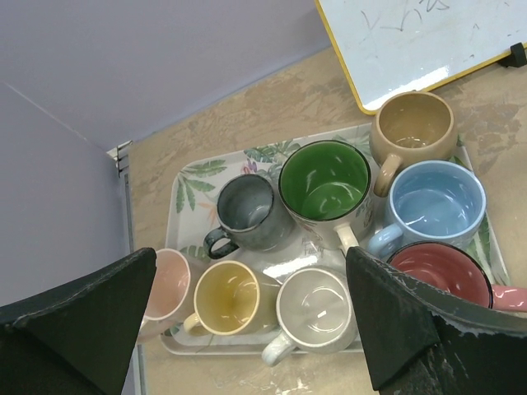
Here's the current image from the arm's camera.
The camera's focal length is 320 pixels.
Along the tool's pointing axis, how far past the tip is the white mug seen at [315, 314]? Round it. Something like 3 in.
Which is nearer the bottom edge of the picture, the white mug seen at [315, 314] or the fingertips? The white mug seen at [315, 314] is nearer the bottom of the picture than the fingertips.
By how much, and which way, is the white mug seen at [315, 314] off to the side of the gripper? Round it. About 3 in right, I think.
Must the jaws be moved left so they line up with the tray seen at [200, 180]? Yes
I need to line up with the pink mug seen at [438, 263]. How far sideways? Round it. 7 in right to line up with the pink mug seen at [438, 263].
